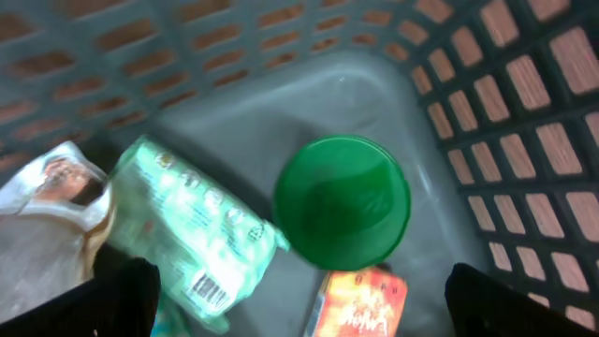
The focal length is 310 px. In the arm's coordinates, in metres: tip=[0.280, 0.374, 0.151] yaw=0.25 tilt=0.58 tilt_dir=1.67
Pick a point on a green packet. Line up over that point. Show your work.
Green packet: pixel (201, 234)
Spot straight below the gripper: (288, 253)
Gap right in the image ≈ -0.052 m
Gap up in the image ≈ 0.003 m
Image right, in the arm's axes = (cos(yaw), sin(yaw)) = (cos(0.25), sin(0.25)) = (0.969, 0.247)
Image up, in the arm's axes = (-sin(yaw), cos(yaw)) = (-0.247, 0.969)
Move = gap right * image right + gap up * image up = -0.052 * (0.969, 0.247) + 0.003 * (-0.247, 0.969) = (-0.051, -0.010) m
Target = tip + move = (0.280, 0.374) + (-0.051, -0.010) = (0.229, 0.364) m
Length of the move = sqrt((-0.051)^2 + (-0.010)^2) = 0.052 m
Lined up before moving (within 0.02 m)? 0.052 >= 0.02, so no
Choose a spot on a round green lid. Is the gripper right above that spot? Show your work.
Round green lid: pixel (342, 202)
Spot straight below the gripper: (288, 253)
Gap right in the image ≈ 0.026 m
Gap up in the image ≈ 0.023 m
Image right, in the arm's axes = (cos(yaw), sin(yaw)) = (cos(0.25), sin(0.25)) = (0.969, 0.247)
Image up, in the arm's axes = (-sin(yaw), cos(yaw)) = (-0.247, 0.969)
Move = gap right * image right + gap up * image up = 0.026 * (0.969, 0.247) + 0.023 * (-0.247, 0.969) = (0.020, 0.029) m
Target = tip + move = (0.280, 0.374) + (0.020, 0.029) = (0.300, 0.403) m
Length of the move = sqrt(0.020^2 + 0.029^2) = 0.035 m
Lined up (within 0.02 m)? 0.035 >= 0.02, so no
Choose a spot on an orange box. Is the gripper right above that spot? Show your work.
Orange box: pixel (360, 300)
Spot straight below the gripper: (288, 253)
Gap right in the image ≈ 0.051 m
Gap up in the image ≈ -0.040 m
Image right, in the arm's axes = (cos(yaw), sin(yaw)) = (cos(0.25), sin(0.25)) = (0.969, 0.247)
Image up, in the arm's axes = (-sin(yaw), cos(yaw)) = (-0.247, 0.969)
Move = gap right * image right + gap up * image up = 0.051 * (0.969, 0.247) + (-0.040) * (-0.247, 0.969) = (0.059, -0.026) m
Target = tip + move = (0.280, 0.374) + (0.059, -0.026) = (0.339, 0.348) m
Length of the move = sqrt(0.059^2 + (-0.026)^2) = 0.064 m
Lined up (within 0.02 m)? 0.064 >= 0.02, so no
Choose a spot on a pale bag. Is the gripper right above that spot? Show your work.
Pale bag: pixel (51, 202)
Spot straight below the gripper: (288, 253)
Gap right in the image ≈ -0.125 m
Gap up in the image ≈ 0.021 m
Image right, in the arm's axes = (cos(yaw), sin(yaw)) = (cos(0.25), sin(0.25)) = (0.969, 0.247)
Image up, in the arm's axes = (-sin(yaw), cos(yaw)) = (-0.247, 0.969)
Move = gap right * image right + gap up * image up = -0.125 * (0.969, 0.247) + 0.021 * (-0.247, 0.969) = (-0.126, -0.011) m
Target = tip + move = (0.280, 0.374) + (-0.126, -0.011) = (0.154, 0.363) m
Length of the move = sqrt((-0.126)^2 + (-0.011)^2) = 0.126 m
Lined up (within 0.02 m)? 0.126 >= 0.02, so no
